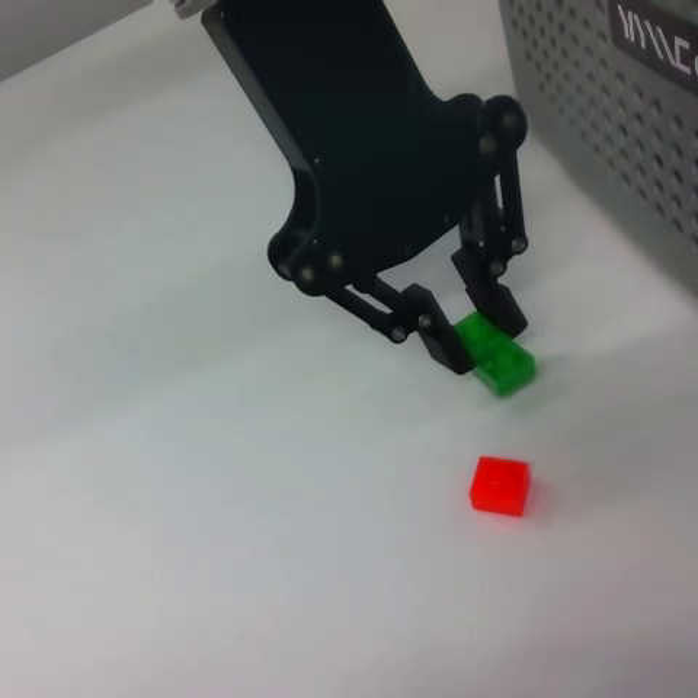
Query: If the image is revealed gradually from the bottom up, which of the green block at (x=505, y=367) or the tiny red block at (x=502, y=480) appears first?
Result: The tiny red block.
Query: Laying a cloth over one half of the frame, left or right, which half leaves the tiny red block at (x=502, y=480) uncovered?
Result: Left.
Query: If I push the green block at (x=505, y=367) from its left side, will it move away from the centre or toward the centre of the photo?
Result: Away from the centre.
